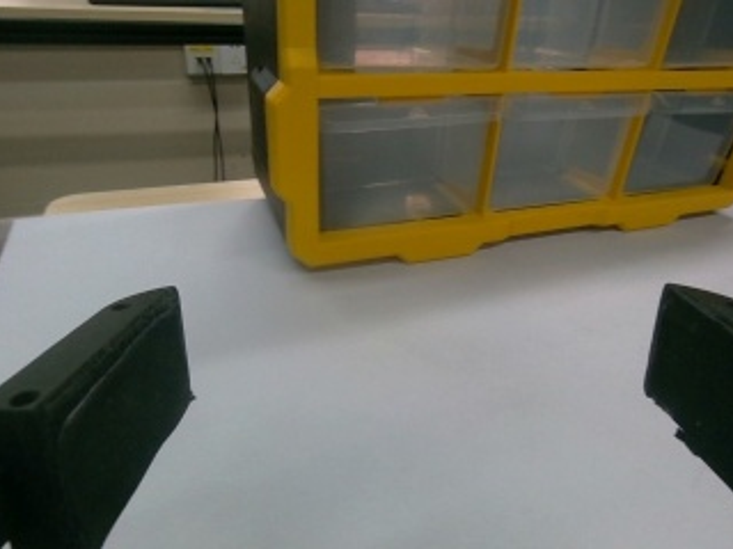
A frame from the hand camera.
How far do you reckon the point at (319, 284) is from the cabinet at (523, 126)? Not visible? Then just say 'null'.
Answer:
Around 0.171 meters.
I want to know how far the point at (562, 42) is from the camera.
Answer:
Around 0.308 meters.
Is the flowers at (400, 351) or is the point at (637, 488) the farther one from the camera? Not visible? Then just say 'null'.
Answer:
null
how far away is the point at (564, 447) from the camera in this shot
Answer:
Around 0.212 meters.
